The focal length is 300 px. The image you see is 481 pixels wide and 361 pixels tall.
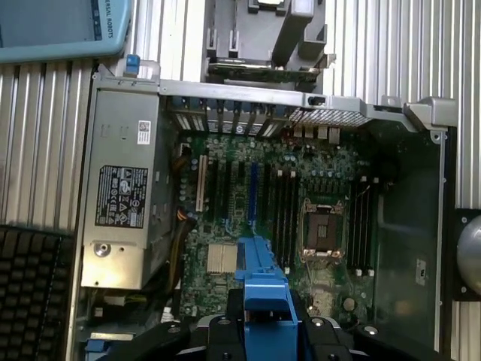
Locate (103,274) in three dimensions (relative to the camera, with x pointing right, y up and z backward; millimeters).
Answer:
(-143, -95, -308)

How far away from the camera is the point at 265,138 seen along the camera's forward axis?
0.48 metres

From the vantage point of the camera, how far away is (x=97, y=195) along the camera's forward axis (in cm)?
31.1

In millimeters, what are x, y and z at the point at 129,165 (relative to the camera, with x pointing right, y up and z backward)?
(-118, 19, -314)

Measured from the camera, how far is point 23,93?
47.7 cm

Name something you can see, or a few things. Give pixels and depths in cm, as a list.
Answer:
- motherboard [300,195]: 47.4 cm

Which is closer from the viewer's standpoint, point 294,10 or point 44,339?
point 294,10

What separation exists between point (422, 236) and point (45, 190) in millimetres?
557

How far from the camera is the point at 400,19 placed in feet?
1.72

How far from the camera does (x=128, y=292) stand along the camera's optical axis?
37.9 centimetres

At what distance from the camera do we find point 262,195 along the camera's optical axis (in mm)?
469

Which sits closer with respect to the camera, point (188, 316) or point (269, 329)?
point (269, 329)

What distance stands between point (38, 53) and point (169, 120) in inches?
10.25

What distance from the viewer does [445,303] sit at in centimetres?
33.1

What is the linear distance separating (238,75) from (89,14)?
0.25 meters

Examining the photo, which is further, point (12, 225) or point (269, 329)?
point (12, 225)

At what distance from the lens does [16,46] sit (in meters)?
0.45

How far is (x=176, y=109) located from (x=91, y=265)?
0.20 m
